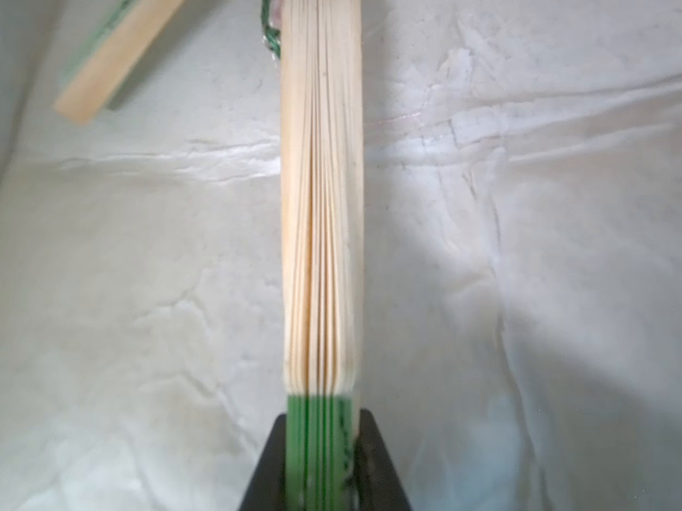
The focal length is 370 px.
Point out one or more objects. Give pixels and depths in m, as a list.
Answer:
- folding fan (323, 191): 0.092 m

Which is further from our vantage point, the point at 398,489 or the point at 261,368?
the point at 261,368

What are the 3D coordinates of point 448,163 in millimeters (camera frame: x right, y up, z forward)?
(33, 27, 116)

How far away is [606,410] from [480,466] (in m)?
0.034

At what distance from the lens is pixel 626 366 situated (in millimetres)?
105

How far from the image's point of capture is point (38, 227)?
11.8 centimetres

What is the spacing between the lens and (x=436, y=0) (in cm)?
12.2

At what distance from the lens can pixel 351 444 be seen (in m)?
0.080

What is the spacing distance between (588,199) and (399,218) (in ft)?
0.171

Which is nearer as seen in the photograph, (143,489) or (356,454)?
(356,454)

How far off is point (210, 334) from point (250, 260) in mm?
25

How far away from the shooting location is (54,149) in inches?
4.78

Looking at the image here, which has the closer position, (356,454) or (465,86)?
(356,454)

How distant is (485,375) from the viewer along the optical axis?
4.28 inches

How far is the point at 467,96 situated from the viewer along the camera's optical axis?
0.383 feet

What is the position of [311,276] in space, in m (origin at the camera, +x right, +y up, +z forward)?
(-0.007, -0.004, 0.088)

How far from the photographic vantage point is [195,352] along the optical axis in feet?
0.363
